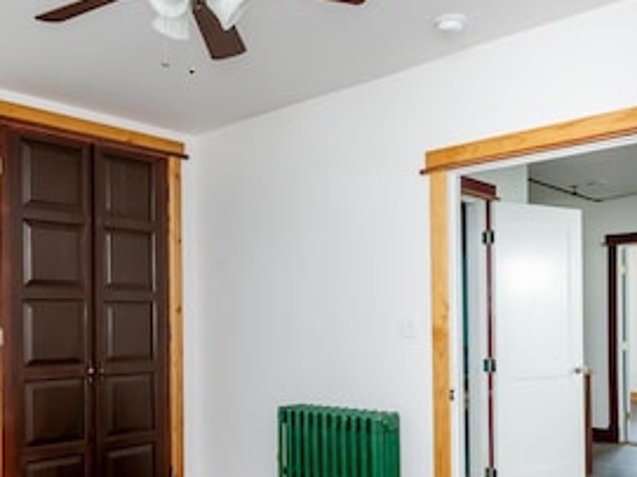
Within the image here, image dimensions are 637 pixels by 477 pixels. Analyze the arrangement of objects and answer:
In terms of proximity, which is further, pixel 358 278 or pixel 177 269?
pixel 177 269

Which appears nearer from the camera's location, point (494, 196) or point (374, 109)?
point (374, 109)

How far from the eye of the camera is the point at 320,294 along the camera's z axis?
4.19 meters

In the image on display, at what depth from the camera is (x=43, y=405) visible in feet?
12.7

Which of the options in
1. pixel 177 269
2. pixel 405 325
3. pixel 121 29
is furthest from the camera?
pixel 177 269

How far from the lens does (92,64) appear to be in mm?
3571

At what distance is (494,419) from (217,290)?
2065mm

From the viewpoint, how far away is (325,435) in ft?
12.4

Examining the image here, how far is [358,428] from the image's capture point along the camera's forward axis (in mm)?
3646

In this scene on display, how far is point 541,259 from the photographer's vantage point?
4.98 meters

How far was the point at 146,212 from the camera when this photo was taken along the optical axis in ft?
15.2

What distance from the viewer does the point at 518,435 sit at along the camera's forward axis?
4622 mm

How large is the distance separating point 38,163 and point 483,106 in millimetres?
2515

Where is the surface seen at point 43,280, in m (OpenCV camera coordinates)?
(-1.65, 0.26, 3.96)

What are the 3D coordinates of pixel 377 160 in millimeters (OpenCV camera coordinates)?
(311, -415, 3980)

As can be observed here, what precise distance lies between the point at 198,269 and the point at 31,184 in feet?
4.55

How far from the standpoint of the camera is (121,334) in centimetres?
435

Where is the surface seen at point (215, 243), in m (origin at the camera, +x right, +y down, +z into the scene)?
(-0.75, 0.05, 4.86)

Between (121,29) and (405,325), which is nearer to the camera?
(121,29)

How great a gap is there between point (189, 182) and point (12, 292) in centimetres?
159

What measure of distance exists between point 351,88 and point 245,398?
209 centimetres

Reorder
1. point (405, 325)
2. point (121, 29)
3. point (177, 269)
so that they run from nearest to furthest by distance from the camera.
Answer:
point (121, 29), point (405, 325), point (177, 269)

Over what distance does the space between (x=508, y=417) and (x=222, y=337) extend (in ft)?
6.56
